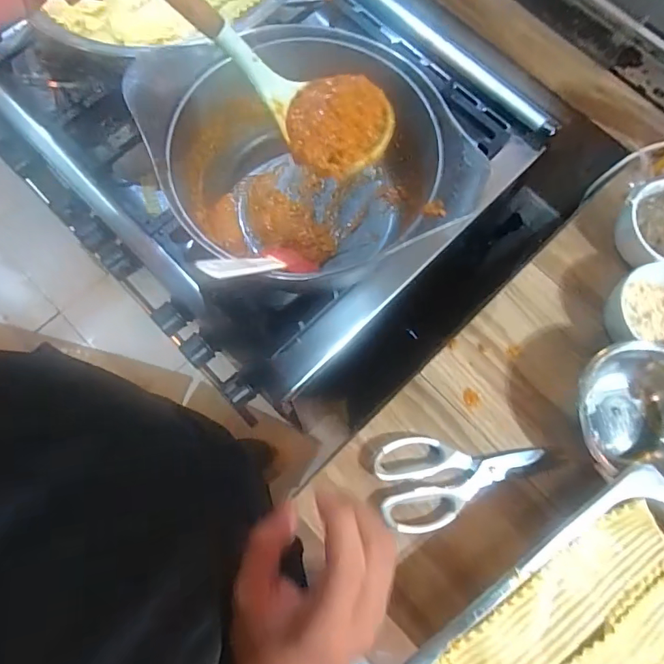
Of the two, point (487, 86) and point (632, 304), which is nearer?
point (632, 304)

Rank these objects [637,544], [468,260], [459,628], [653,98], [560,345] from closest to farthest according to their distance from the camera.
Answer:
[459,628], [637,544], [560,345], [653,98], [468,260]

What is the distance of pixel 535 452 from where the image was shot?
506mm

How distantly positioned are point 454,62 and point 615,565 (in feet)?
2.206

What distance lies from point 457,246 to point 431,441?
0.469 meters

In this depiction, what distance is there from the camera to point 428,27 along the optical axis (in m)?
0.695

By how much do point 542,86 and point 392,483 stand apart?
1.898ft

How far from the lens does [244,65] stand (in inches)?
12.44

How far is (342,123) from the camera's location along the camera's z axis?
12.98 inches

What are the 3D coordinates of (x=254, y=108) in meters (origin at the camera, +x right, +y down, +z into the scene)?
(-0.099, -0.284, 0.597)

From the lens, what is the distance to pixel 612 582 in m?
0.443

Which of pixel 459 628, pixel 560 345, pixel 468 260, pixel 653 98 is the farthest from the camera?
pixel 468 260

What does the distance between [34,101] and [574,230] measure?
0.774 m

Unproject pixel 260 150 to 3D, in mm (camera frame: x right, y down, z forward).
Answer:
(-96, -244, 631)

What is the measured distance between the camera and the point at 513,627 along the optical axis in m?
0.429

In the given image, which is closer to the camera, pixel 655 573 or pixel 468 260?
pixel 655 573

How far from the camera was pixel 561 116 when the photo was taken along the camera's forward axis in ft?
2.129

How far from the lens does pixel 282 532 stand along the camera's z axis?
1.031ft

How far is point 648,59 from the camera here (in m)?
0.611

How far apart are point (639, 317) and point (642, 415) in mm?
110

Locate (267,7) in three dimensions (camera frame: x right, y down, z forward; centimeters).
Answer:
(-7.8, -39.2, 56.7)

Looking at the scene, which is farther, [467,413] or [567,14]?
[567,14]

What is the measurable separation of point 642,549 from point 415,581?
21.9 cm
